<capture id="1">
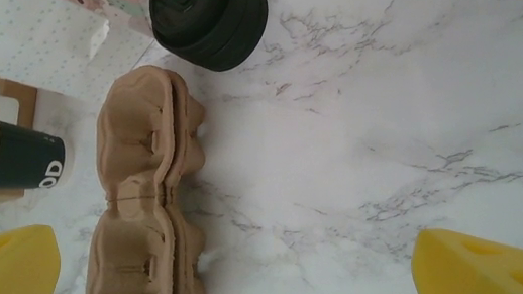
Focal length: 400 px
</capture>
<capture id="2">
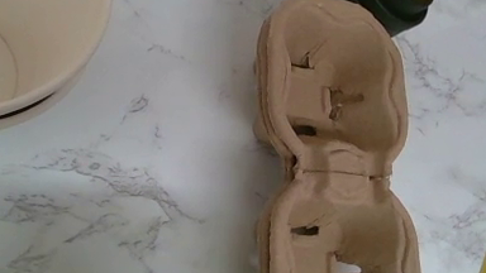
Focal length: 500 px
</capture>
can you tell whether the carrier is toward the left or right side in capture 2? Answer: Right
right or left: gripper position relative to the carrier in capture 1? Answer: Right
